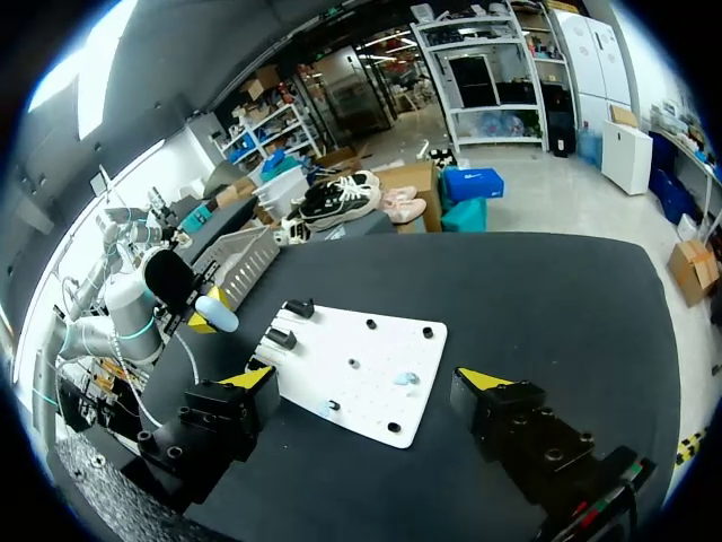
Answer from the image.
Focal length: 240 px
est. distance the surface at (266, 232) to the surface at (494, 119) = 3.0 metres
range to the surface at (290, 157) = 2.4 metres
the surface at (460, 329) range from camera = 0.3 metres
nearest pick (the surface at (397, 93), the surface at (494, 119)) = the surface at (494, 119)
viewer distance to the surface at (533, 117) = 1.7 metres
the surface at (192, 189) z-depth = 3.5 metres
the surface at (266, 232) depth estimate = 0.6 metres
